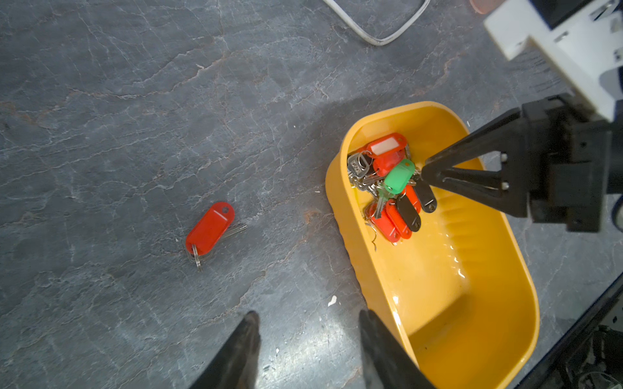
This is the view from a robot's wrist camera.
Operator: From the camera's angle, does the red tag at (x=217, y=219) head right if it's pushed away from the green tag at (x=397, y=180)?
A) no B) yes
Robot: A
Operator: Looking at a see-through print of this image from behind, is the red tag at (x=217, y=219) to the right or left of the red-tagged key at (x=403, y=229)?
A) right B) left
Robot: A
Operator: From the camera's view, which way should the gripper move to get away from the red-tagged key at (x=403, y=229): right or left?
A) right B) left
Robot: B
